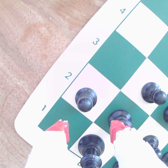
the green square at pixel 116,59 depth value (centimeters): 16
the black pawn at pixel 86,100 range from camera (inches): 6
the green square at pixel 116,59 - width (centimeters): 4
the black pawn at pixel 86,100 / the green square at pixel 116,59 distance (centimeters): 5
